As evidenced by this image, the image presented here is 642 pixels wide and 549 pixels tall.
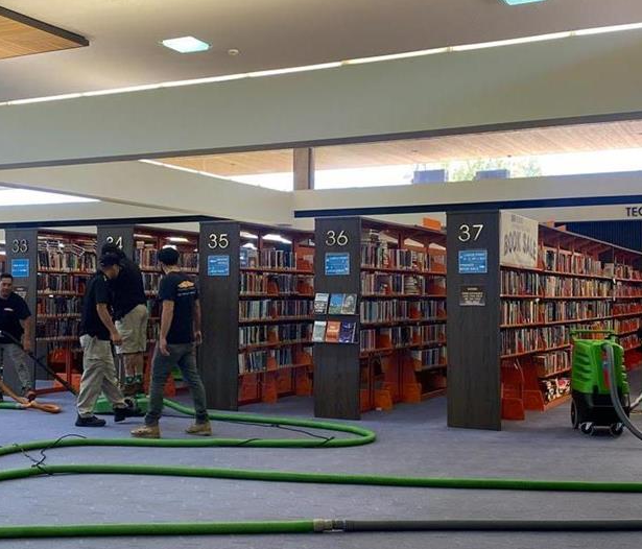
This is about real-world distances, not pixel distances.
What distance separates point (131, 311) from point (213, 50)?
4.08 meters

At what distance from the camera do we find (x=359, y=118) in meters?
6.64

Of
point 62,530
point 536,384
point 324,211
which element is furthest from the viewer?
point 324,211

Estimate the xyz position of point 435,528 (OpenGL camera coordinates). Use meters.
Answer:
(0.66, -1.47, -4.68)

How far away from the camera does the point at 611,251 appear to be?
618 inches

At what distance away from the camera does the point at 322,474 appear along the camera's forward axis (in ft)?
19.2

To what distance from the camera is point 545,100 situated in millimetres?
5989

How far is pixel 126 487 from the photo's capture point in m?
5.68

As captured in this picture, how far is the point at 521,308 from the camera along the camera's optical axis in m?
9.91

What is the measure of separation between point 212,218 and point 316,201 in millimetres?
2092

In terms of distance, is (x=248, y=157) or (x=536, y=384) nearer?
(x=536, y=384)

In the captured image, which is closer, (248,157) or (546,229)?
(546,229)

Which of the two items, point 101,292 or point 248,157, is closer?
point 101,292

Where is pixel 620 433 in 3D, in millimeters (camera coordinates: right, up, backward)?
(2968, -1577, -8004)

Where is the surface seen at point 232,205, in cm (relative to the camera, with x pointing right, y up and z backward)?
(-146, 114, -1336)

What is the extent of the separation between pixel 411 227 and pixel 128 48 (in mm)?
6165

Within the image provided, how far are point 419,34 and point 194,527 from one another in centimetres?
325

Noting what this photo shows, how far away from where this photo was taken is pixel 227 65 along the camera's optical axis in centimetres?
579

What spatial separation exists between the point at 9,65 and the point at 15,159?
2390 millimetres

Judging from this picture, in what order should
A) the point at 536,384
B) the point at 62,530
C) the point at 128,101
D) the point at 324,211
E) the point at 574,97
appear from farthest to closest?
the point at 324,211, the point at 536,384, the point at 128,101, the point at 574,97, the point at 62,530

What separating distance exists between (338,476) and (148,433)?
244cm

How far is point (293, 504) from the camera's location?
524cm

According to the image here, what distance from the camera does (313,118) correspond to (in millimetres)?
6765
